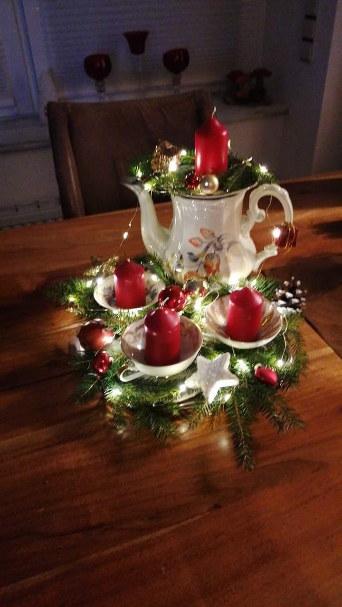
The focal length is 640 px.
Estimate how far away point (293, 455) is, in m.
0.73
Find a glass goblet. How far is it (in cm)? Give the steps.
Location: (137, 50)
Opposite edges: (136, 32), (140, 96)
Size in pixels = √((140 - 136)² + (96 - 32)²) = 64 px
Real size ≈ 20.2 cm
Distance from the camera = focal length × real size / size in pixels = 640 × 20.2 / 64 = 202.0 cm
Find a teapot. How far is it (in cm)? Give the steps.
Location: (209, 232)
Opposite edges: (142, 236), (292, 221)
Size in pixels = √((292 - 142)² + (236 - 221)²) = 151 px
Real size ≈ 21.2 cm
Distance from the camera = focal length × real size / size in pixels = 640 × 21.2 / 151 = 89.9 cm
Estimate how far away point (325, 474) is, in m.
0.71
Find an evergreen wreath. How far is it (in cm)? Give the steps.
Location: (168, 390)
Opposite edges: (46, 292), (302, 422)
Size in pixels = √((302 - 46)² + (422 - 292)²) = 287 px
Real size ≈ 35.3 cm
Distance from the camera = focal length × real size / size in pixels = 640 × 35.3 / 287 = 78.7 cm
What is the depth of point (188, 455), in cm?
72.9
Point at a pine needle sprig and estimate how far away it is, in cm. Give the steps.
Location: (240, 435)
Opposite edges: (233, 398), (248, 471)
Size in pixels = √((248 - 233)² + (471 - 398)²) = 75 px
Real size ≈ 8.7 cm
Distance from the camera = focal length × real size / size in pixels = 640 × 8.7 / 75 = 74.2 cm
